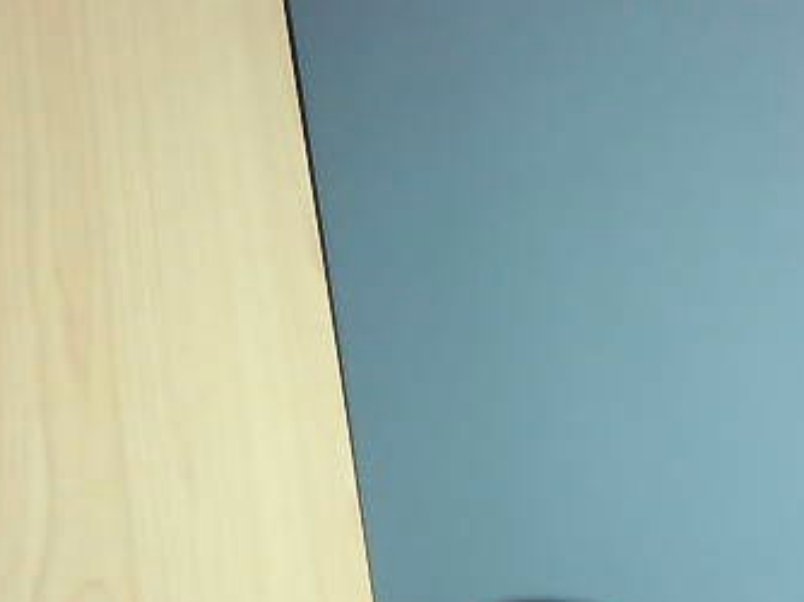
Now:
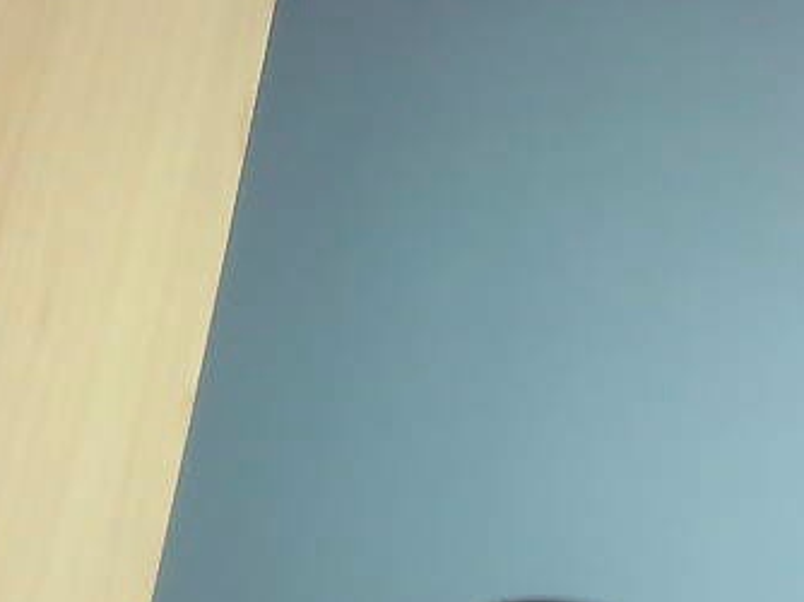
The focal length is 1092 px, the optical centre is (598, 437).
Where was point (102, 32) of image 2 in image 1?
[150, 208]
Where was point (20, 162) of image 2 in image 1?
[117, 347]
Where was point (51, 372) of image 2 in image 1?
[214, 523]
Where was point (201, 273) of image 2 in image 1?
[322, 391]
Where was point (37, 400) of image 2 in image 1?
[210, 553]
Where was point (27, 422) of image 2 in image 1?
[208, 575]
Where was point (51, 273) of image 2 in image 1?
[181, 435]
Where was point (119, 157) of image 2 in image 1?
[207, 313]
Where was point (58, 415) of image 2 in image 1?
[235, 560]
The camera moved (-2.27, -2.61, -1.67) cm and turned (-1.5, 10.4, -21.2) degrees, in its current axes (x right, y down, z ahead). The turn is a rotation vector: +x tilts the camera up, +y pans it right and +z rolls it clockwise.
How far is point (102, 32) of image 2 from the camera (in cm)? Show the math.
In image 1: (150, 208)
Lens distortion: small
With the camera's turn undone = (150, 208) rotated by (1.5, -10.4, 21.2) degrees = (32, -43)
Shift in y = -43 − 32 = -75 px
Pixels from centre = -43 − 437 = -480 px
Depth = (focal length × move down − pixels from centre × move ahead) ÷ shift = (1092 × (-2.61) − (-480) × (-1.67)) ÷ (-75) = (-2850.12 − 801.6) ÷ (-75) = -3651.72 ÷ (-75) = 48.7 cm
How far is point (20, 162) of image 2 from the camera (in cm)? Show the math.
In image 1: (117, 347)
Lens distortion: small
With the camera's turn undone = (117, 347) rotated by (1.5, -10.4, 21.2) degrees = (-61, 83)
Shift in x = -61 − 20 = -81 px
Pixels from centre = -61 − 598 = -659 px
Depth = (focal length × move right − pixels from centre × move ahead) ÷ shift = (1092 × (-2.27) − (-659) × (-1.67)) ÷ (-81) = (-2478.84 − 1100.53) ÷ (-81) = -3579.37 ÷ (-81) = 44.2 cm
